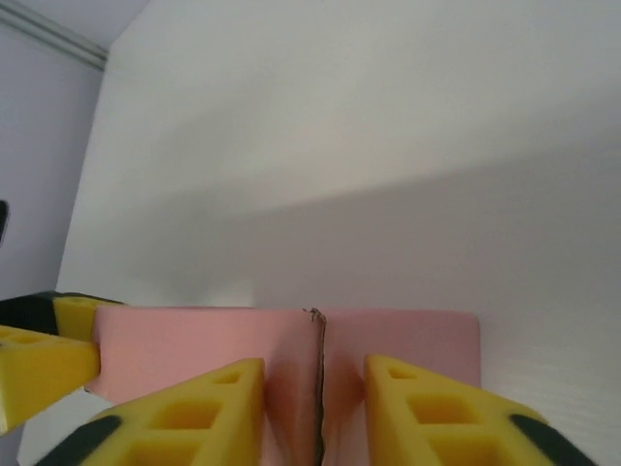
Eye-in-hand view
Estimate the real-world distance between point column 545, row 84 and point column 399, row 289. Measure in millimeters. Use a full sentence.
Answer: The straight-line distance between point column 545, row 84 and point column 399, row 289 is 113 mm.
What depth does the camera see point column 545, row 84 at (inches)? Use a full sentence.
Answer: In camera coordinates, point column 545, row 84 has a depth of 6.4 in.
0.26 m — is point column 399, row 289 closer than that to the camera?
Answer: Yes
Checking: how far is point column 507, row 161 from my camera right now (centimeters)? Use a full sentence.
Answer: The camera is separated from point column 507, row 161 by 16.7 cm.
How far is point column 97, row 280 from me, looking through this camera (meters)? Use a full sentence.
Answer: The z-distance from the camera to point column 97, row 280 is 0.494 m.
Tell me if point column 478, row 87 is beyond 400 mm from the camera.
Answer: No
